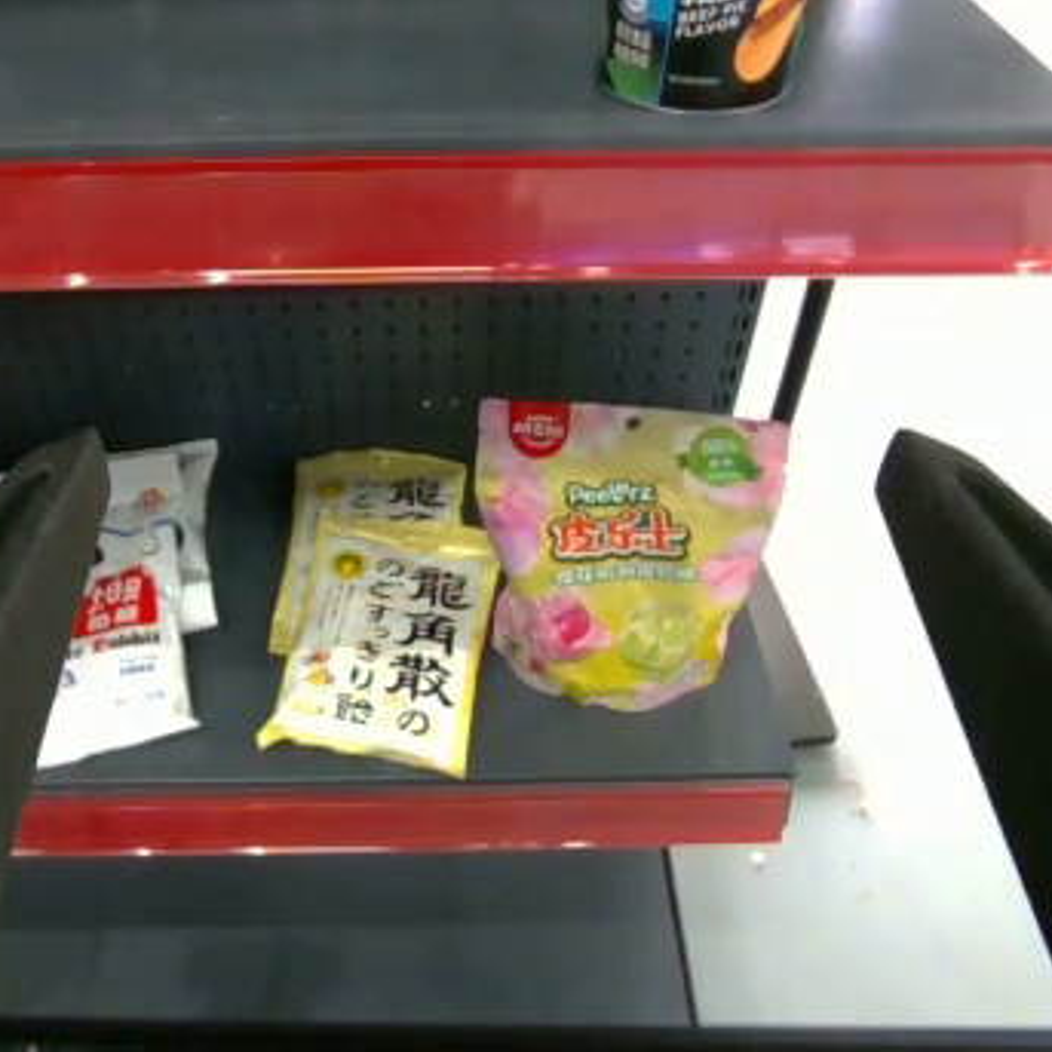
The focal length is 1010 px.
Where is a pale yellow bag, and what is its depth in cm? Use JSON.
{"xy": [387, 639], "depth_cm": 69.8}
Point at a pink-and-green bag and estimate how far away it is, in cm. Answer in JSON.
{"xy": [627, 547], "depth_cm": 62.7}
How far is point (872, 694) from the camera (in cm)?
137.8
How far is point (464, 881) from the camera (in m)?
1.087
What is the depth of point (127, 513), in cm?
73.7
